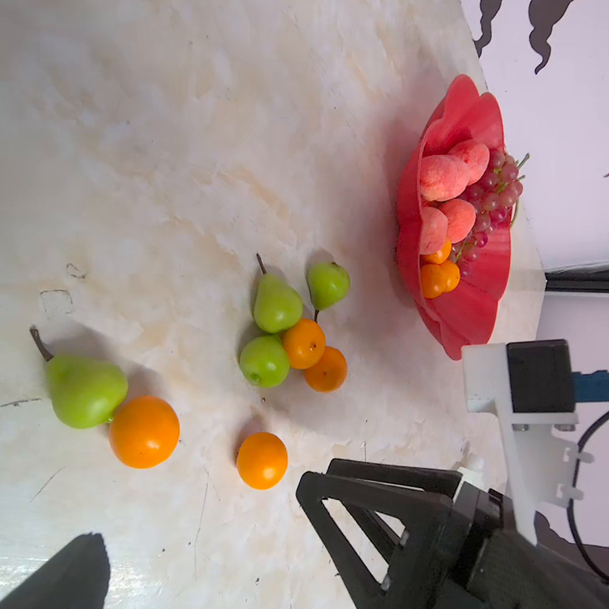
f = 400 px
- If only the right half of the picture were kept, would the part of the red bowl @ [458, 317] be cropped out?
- no
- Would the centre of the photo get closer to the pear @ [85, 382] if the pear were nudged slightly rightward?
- yes
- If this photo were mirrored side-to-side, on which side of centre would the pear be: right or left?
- right
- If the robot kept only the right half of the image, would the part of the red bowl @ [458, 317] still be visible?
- yes
